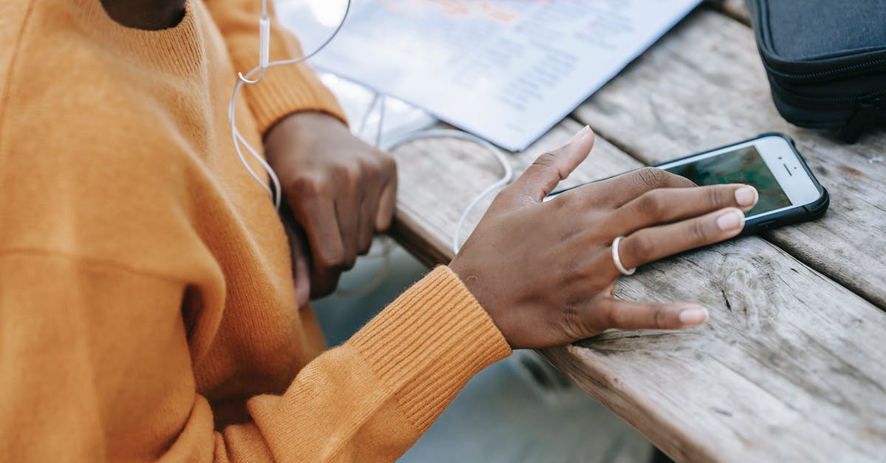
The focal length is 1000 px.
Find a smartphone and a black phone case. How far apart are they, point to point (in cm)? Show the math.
Smartphone: at (765, 176), depth ≈ 52.7 cm
Black phone case: at (776, 217), depth ≈ 50.4 cm
Gap across the image ≈ 2.2 cm
Depth gap = 52.7 - 50.4 = 2.3 cm
Distance = sqrt(gap across the image^2 + depth gap^2) = sqrt(2.2^2 + 2.3^2) = 3.2 cm
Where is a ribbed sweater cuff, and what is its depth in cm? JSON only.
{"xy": [430, 344], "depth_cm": 50.2}
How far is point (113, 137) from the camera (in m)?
0.403
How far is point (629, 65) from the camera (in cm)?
65.4
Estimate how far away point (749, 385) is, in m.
0.446
